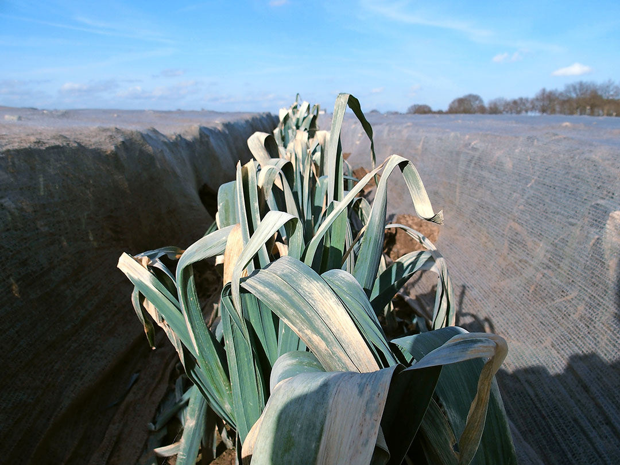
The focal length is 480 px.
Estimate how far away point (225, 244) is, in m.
0.791
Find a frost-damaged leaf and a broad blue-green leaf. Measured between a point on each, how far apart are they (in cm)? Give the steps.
Frost-damaged leaf: at (196, 317), depth ~ 80.0 cm
Broad blue-green leaf: at (379, 218), depth ~ 73.9 cm
Offset across the image ~ 33.6 cm
Depth offset = 80.0 - 73.9 = 6.1 cm
Total distance = sqrt(offset across the image**2 + depth offset**2) = sqrt(33.6**2 + 6.1**2) = 34.1 cm
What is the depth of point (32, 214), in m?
1.110
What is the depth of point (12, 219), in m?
1.056
